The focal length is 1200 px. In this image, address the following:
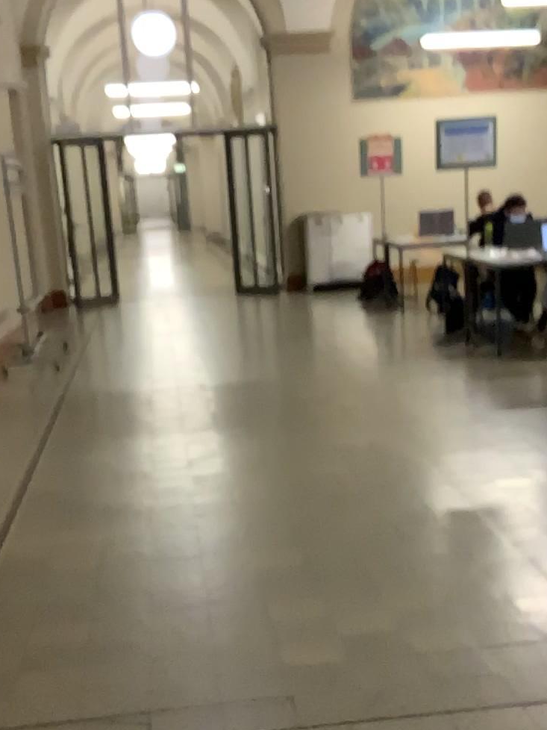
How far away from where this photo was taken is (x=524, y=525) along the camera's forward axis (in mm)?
4522

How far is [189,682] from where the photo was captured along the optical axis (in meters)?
3.37

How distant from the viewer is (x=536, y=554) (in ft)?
13.8

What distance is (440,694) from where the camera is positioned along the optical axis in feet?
10.4
